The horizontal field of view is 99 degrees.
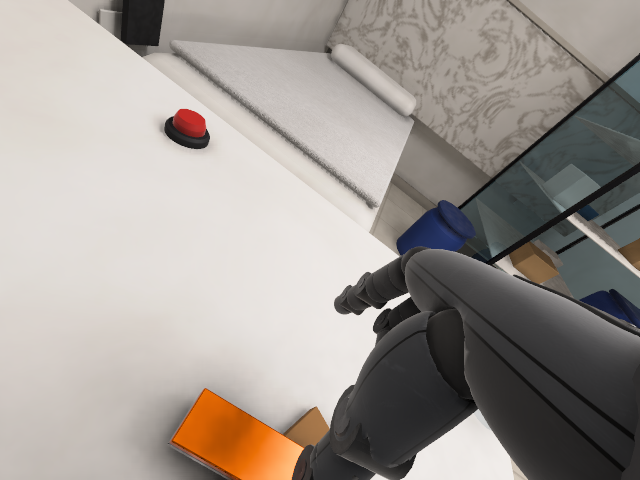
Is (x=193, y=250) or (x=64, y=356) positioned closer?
(x=64, y=356)

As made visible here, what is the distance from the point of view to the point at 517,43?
1.87 m

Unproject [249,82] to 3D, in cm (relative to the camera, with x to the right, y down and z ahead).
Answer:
(-24.1, -53.8, 94.0)

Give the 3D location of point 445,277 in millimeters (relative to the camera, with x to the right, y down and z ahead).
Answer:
(42, 13, 93)

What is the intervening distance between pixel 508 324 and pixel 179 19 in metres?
1.35

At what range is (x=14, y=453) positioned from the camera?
0.14 metres

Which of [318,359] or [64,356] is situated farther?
[318,359]

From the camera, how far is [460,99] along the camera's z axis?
7.012 feet

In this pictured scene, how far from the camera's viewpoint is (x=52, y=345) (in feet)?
0.58

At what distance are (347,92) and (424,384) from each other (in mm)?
1747

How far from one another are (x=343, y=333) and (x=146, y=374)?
18.5cm

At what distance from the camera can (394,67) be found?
2.18 meters

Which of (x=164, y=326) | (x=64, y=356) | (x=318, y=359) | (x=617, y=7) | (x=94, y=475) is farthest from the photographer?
(x=617, y=7)

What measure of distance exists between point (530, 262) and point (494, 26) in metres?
1.60

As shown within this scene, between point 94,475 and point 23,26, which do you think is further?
point 23,26

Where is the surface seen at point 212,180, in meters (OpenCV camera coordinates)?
(-0.136, -0.075, 0.349)

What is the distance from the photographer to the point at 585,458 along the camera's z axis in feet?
0.14

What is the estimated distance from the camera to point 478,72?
2018mm

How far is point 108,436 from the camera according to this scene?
0.16 m

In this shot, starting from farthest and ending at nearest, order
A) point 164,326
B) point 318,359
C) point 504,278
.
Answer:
point 318,359
point 164,326
point 504,278

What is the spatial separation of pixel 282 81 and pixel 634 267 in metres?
2.10

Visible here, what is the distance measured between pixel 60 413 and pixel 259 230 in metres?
0.22

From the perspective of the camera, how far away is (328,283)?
340 millimetres
